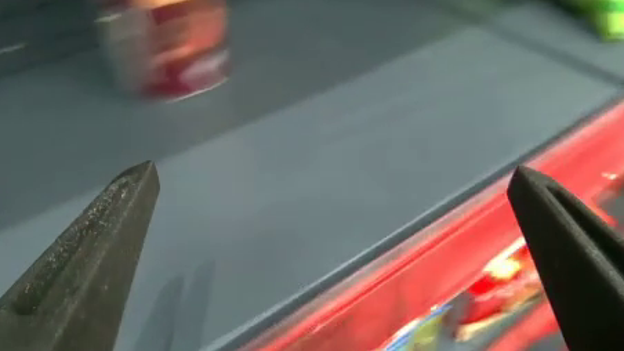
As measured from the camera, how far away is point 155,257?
0.204m

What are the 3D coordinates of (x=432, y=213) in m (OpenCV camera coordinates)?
(0.059, 0.019, 0.222)

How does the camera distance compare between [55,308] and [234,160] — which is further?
[234,160]

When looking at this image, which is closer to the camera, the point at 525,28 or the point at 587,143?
the point at 587,143

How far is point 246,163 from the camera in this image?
0.811 feet

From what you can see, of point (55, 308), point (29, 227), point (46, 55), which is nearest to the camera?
point (55, 308)

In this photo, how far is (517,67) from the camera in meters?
0.318

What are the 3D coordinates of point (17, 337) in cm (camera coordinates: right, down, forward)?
(-4.7, 2.6, 6.8)

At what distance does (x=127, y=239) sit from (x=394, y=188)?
0.519ft

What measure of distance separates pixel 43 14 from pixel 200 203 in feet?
0.647

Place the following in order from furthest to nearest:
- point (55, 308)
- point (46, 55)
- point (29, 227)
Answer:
point (46, 55)
point (29, 227)
point (55, 308)

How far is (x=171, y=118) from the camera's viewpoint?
0.905ft

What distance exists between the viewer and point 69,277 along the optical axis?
80 mm

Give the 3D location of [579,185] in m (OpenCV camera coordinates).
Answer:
(0.149, 0.006, 0.257)

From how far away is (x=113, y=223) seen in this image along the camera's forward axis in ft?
0.312

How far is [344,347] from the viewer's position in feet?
0.611

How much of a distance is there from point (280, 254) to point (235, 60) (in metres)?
0.169

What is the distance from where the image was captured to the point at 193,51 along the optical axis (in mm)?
279

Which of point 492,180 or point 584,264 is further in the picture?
point 492,180

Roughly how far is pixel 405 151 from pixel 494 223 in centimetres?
6.1

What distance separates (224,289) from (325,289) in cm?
4.3

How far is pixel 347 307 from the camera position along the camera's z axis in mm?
188

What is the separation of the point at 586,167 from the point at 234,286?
20.7 cm
